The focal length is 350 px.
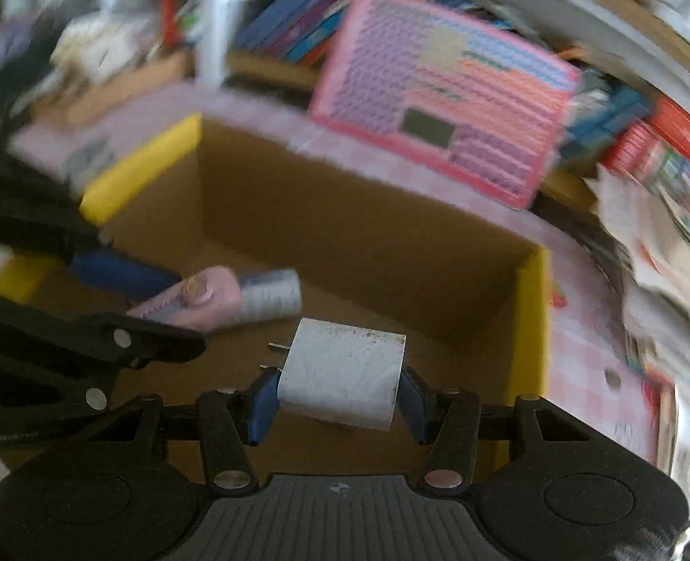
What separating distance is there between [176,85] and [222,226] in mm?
411

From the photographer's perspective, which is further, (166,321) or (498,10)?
(498,10)

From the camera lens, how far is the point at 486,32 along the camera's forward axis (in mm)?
353

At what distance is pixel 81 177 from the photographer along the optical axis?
237mm

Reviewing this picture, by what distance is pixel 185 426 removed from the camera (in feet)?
0.267

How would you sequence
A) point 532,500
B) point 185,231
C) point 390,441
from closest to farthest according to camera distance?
point 532,500
point 390,441
point 185,231

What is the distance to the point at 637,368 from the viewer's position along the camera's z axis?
11.55 inches

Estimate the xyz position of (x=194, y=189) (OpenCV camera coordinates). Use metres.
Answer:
(-0.112, -0.069, 0.247)

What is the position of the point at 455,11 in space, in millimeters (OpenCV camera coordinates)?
(148, -356, 361)

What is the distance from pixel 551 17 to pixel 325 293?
59.4 cm

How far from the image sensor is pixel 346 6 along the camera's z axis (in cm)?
42.6

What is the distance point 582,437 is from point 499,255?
0.154 meters

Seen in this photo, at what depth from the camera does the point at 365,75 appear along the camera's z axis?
42.0 cm

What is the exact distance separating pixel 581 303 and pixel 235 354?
362mm

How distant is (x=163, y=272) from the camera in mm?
149

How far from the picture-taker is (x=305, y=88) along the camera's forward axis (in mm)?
486

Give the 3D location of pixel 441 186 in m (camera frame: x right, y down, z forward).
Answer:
(0.119, -0.116, 0.423)

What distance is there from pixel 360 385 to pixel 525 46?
1.501 feet

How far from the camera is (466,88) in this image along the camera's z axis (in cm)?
39.1

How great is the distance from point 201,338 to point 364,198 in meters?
0.123

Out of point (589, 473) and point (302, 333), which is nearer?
point (589, 473)

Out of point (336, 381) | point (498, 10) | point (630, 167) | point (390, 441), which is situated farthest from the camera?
point (630, 167)

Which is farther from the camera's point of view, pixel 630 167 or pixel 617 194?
pixel 630 167
